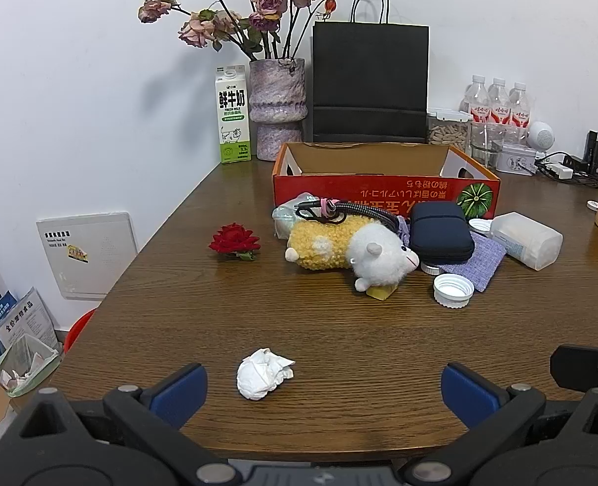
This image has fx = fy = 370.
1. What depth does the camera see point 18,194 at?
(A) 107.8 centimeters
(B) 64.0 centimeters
A
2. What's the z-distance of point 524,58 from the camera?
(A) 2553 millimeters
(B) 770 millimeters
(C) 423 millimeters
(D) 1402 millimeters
B
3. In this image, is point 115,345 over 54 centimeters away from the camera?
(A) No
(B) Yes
A
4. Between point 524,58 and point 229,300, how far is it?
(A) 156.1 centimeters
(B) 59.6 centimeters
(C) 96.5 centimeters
C
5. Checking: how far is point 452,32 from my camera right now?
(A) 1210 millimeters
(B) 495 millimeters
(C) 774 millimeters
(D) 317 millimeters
C
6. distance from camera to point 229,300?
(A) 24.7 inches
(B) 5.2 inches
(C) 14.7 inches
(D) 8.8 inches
C
